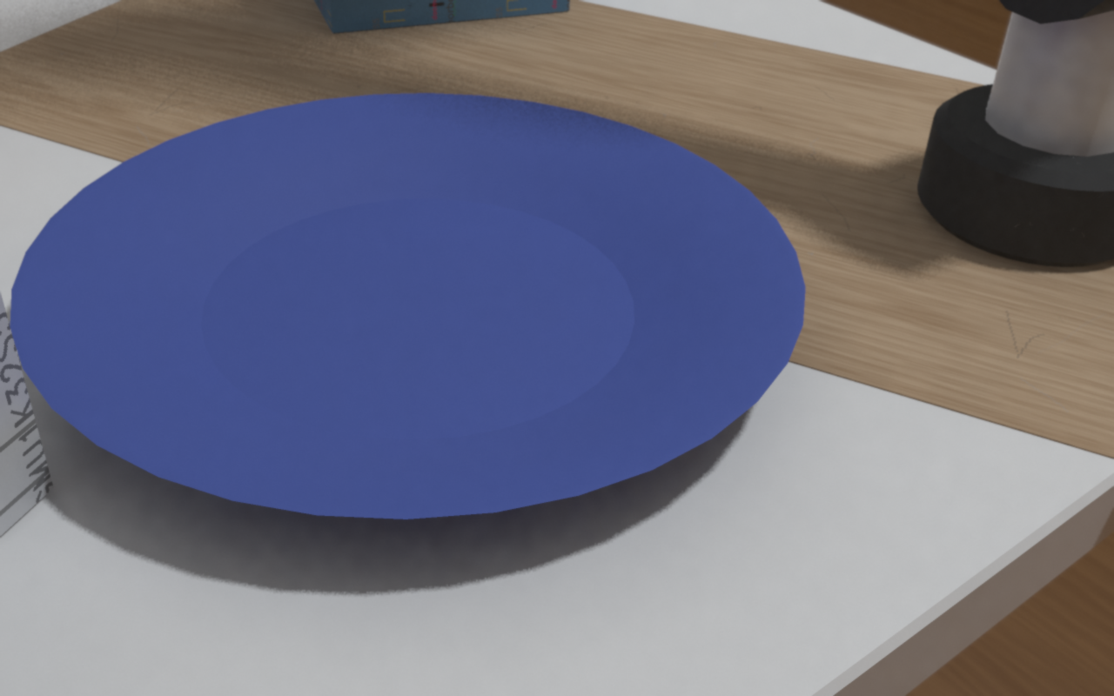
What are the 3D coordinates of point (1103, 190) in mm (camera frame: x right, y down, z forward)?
(175, -51, 390)

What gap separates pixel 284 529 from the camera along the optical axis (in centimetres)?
29.6

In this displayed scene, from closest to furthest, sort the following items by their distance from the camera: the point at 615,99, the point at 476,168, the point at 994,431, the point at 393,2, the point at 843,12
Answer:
1. the point at 994,431
2. the point at 476,168
3. the point at 615,99
4. the point at 393,2
5. the point at 843,12

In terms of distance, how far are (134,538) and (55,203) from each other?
17.5 cm

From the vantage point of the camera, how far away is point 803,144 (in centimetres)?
47.9

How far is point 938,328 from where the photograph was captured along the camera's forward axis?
37.8cm

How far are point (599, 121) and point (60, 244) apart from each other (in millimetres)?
187

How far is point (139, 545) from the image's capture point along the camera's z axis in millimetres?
290

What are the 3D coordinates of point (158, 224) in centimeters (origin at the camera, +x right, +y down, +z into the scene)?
(-12.6, -3.9, 38.5)

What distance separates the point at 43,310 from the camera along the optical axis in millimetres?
332

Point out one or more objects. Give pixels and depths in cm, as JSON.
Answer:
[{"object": "plate", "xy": [407, 305], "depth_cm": 36.9}]

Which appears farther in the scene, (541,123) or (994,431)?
(541,123)

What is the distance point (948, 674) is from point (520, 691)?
0.97 m

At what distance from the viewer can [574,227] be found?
0.41m

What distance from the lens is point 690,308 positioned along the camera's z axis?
1.192 ft

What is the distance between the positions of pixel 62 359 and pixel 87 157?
15.8 cm

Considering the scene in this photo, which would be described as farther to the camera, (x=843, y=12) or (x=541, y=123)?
(x=843, y=12)

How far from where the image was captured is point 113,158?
0.45 metres
